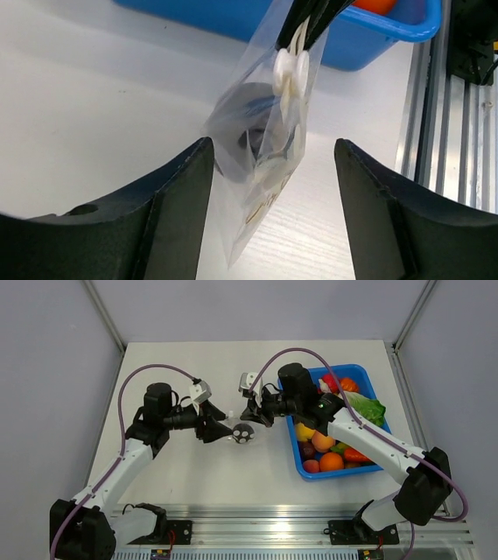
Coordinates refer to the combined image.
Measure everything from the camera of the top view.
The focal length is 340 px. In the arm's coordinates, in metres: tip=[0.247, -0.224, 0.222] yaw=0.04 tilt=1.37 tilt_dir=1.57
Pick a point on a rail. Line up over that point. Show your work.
Rail: pixel (446, 110)
Where the gripper would land: (231, 226)
Gap right in the image: about 0.274 m
Gap up in the image: about 0.162 m
Image right, in the arm's axes = (cos(yaw), sin(yaw)) = (cos(0.04), sin(0.04)) = (0.999, 0.040)
Image up, in the arm's axes = (-sin(yaw), cos(yaw)) = (-0.040, 0.999)
Move = gap right * image right + gap up * image up = 0.274 * (0.999, 0.040) + 0.162 * (-0.040, 0.999) = (0.267, 0.173) m
Target = tip + move = (0.247, -0.224) + (0.267, 0.173) = (0.514, -0.051) m
Distance to move = sqrt(0.267^2 + 0.173^2) = 0.318 m
Lined up before moving (within 0.02 m)? 0.318 >= 0.02, so no
